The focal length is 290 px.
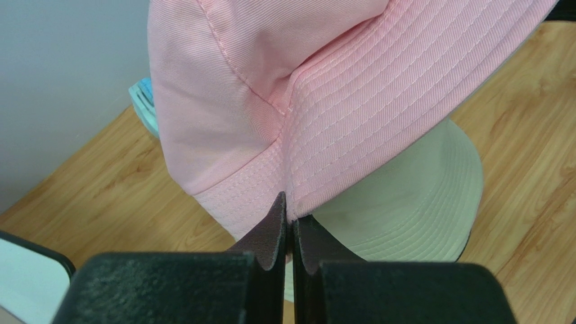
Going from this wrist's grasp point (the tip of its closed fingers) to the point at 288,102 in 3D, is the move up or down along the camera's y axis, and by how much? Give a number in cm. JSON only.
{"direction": "up", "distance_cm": 5.0}

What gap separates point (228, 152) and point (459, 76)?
4.29 inches

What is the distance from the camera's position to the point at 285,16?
121mm

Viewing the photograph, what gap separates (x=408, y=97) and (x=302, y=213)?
2.27 inches

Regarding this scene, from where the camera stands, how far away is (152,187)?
480 mm

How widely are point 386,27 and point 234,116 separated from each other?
0.259ft

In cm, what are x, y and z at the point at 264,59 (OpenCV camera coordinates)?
(-1.2, -4.7, 13.0)

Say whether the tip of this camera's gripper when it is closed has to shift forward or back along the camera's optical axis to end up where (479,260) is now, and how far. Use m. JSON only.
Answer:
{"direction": "forward", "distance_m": 0.173}

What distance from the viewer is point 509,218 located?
1.094ft

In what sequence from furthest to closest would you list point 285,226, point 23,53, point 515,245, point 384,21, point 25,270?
1. point 23,53
2. point 515,245
3. point 25,270
4. point 384,21
5. point 285,226

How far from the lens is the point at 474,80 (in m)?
0.10

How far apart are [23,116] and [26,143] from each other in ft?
0.17

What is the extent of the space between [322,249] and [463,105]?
0.42 metres

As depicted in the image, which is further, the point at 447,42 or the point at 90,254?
the point at 90,254

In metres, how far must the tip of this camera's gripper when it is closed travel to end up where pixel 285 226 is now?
0.04

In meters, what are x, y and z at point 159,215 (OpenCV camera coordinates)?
(-0.205, 0.079, 0.452)

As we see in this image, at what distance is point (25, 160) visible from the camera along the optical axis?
0.51 metres

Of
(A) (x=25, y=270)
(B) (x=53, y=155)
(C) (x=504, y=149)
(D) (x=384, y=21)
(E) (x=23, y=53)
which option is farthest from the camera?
(B) (x=53, y=155)

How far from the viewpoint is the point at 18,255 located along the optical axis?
0.918ft

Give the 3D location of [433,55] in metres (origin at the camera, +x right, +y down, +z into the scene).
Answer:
(0.053, -0.041, 0.109)

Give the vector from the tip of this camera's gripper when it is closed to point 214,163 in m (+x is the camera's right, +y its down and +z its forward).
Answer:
(-0.041, -0.020, 0.010)

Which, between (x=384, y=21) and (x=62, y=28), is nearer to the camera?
(x=384, y=21)

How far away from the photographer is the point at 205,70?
127 millimetres

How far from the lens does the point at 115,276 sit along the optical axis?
0.03 metres

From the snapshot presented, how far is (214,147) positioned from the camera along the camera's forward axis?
0.15 m

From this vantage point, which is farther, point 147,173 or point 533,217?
point 147,173

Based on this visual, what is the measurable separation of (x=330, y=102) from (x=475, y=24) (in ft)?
0.19
